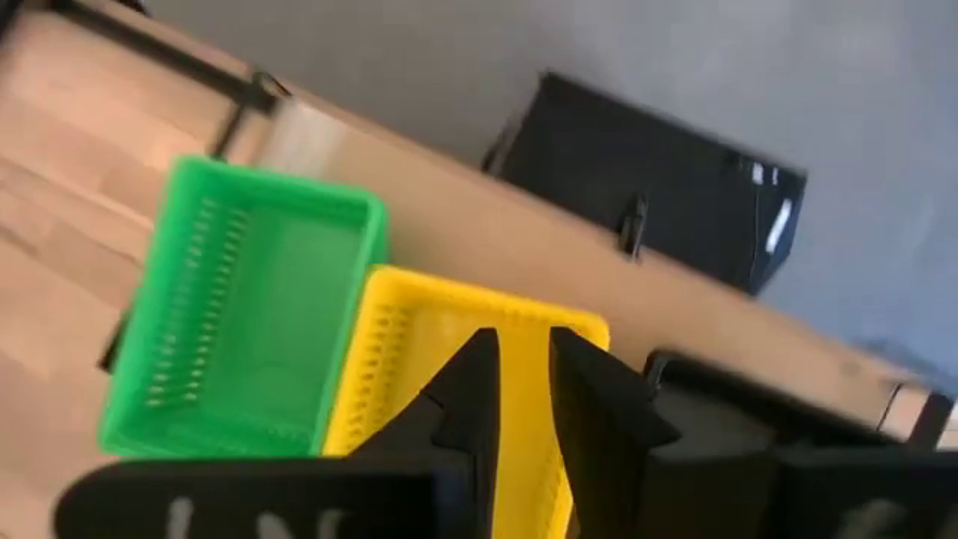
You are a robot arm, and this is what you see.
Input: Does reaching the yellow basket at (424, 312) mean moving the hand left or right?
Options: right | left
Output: left
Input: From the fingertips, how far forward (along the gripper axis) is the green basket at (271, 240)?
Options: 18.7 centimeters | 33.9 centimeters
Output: 18.7 centimeters
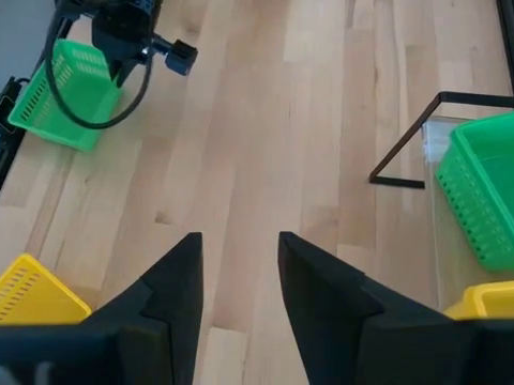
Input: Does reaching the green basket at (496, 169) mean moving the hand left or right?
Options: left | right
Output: right
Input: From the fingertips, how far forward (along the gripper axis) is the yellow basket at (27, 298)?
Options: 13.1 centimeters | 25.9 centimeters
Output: 25.9 centimeters
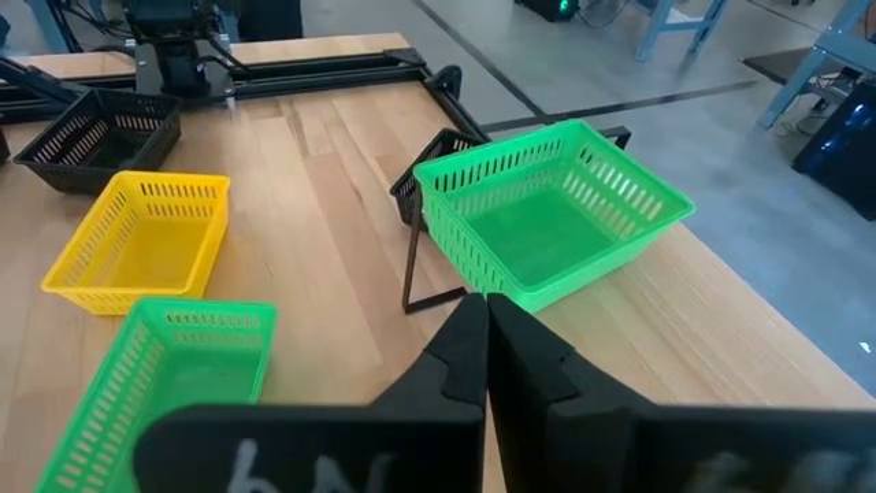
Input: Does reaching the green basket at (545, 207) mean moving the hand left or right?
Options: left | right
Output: right
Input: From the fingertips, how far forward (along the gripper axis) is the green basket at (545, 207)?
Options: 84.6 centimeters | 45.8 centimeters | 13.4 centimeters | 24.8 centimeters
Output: 24.8 centimeters
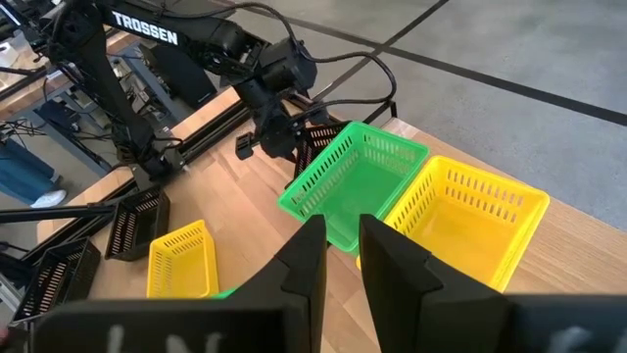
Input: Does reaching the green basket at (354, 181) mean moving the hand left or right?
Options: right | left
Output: right
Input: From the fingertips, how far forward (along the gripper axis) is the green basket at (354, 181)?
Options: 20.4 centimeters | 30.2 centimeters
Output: 30.2 centimeters
